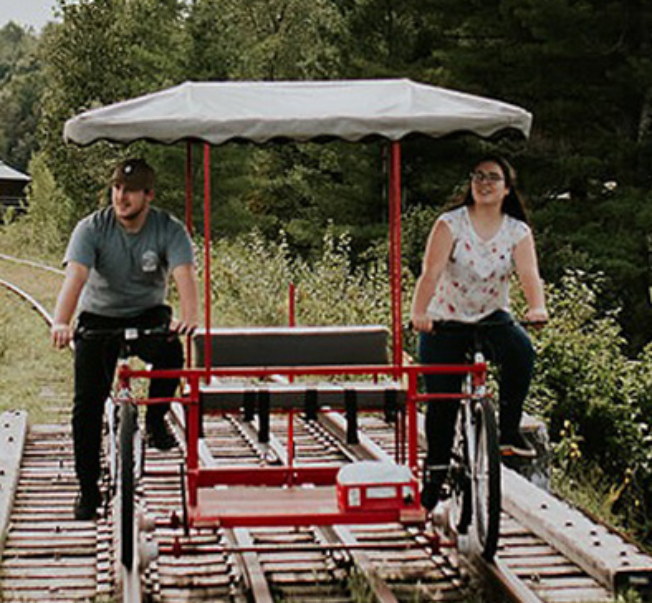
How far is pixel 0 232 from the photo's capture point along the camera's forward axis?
4664 centimetres

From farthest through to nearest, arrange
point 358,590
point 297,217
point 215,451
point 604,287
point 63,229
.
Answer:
point 63,229, point 297,217, point 604,287, point 215,451, point 358,590

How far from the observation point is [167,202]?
105 feet

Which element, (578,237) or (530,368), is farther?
(578,237)

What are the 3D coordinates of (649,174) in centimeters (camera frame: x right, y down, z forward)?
(710, -278, 2679)

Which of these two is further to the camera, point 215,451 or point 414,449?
point 215,451

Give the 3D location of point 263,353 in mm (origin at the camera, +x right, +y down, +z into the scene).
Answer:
(-392, 330, 7624)

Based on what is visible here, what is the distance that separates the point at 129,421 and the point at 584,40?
21.6 meters

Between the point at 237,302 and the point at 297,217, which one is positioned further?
the point at 297,217

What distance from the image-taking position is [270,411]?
23.1ft

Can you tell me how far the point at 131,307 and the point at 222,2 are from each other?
40.0 meters

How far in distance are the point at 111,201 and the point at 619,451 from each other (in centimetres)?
697

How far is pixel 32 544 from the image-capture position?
7.26 metres

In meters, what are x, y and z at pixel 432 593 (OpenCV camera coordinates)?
(0.58, 1.58, 6.50)

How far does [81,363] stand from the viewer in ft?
23.1

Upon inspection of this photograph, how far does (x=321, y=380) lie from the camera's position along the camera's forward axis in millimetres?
12672

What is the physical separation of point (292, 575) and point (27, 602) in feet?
4.82

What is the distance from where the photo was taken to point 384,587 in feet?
20.9

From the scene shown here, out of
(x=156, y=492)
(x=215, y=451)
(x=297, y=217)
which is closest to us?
(x=156, y=492)

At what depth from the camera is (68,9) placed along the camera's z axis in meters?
50.7

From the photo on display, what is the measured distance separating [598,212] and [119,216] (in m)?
20.5

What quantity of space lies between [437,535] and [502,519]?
1.09 meters

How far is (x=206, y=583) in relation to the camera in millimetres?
6682
